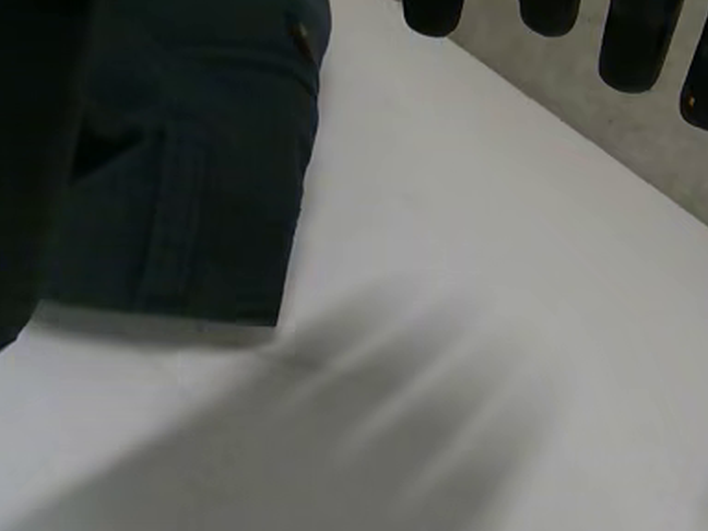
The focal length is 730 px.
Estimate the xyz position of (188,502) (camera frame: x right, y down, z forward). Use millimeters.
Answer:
(-43, 61, 189)

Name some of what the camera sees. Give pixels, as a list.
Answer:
- garment (194, 131)

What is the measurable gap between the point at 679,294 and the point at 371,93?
0.240m

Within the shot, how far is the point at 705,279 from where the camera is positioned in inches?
20.04

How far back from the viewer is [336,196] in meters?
0.348

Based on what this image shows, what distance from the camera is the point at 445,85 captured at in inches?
22.62

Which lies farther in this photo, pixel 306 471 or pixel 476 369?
pixel 476 369

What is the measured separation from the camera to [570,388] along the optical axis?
0.310 metres

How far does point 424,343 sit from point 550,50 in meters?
0.469

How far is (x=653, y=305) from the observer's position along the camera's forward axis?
1.385 ft

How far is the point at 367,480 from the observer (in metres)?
0.220

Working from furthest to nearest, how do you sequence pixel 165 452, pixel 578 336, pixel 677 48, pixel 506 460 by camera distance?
pixel 677 48
pixel 578 336
pixel 506 460
pixel 165 452

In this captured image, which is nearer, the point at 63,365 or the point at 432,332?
the point at 63,365

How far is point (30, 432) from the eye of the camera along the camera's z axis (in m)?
0.185

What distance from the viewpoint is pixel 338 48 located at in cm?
52.1

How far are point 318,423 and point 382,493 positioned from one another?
1.18 inches

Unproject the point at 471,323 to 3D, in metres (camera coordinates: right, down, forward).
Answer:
(0.051, 0.025, 0.314)

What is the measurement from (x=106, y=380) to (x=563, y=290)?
0.251m
